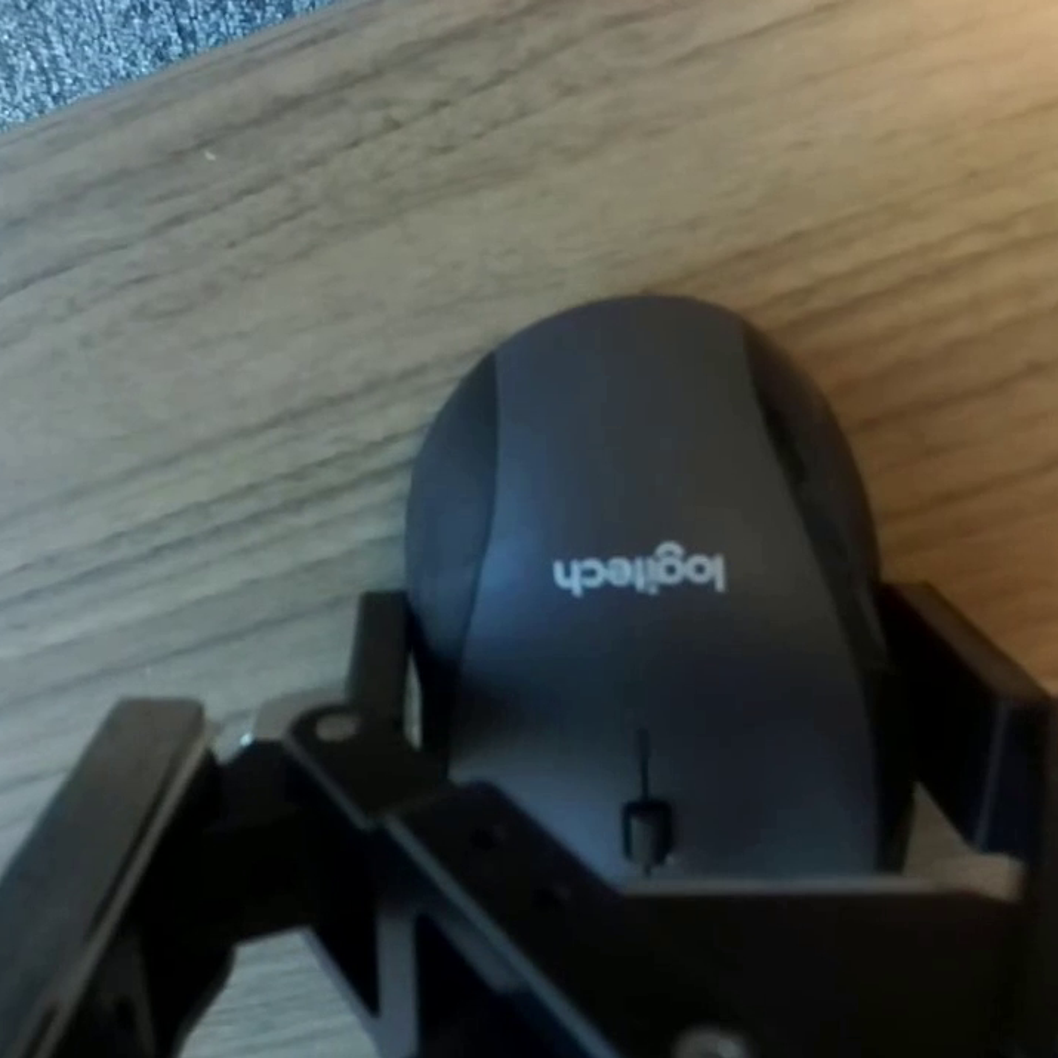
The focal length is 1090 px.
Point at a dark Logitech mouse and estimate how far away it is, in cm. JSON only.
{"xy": [645, 552], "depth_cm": 12.9}
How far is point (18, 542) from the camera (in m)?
0.184
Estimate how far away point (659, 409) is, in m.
0.137
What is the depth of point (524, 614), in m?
0.131
